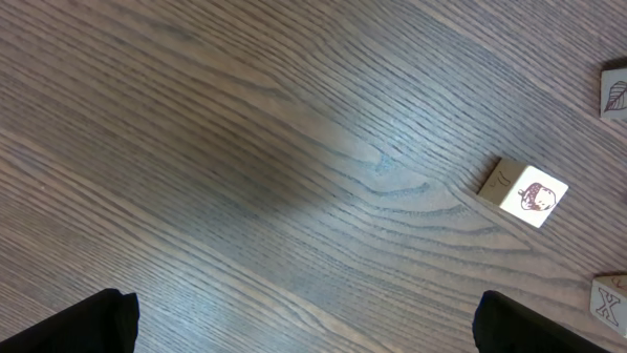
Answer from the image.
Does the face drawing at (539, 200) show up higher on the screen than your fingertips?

Yes.

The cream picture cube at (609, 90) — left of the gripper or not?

No.

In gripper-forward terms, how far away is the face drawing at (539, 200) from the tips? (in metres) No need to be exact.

About 0.11 metres.

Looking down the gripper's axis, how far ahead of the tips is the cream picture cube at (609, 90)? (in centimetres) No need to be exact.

15 centimetres from the fingertips.

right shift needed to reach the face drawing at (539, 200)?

Yes.

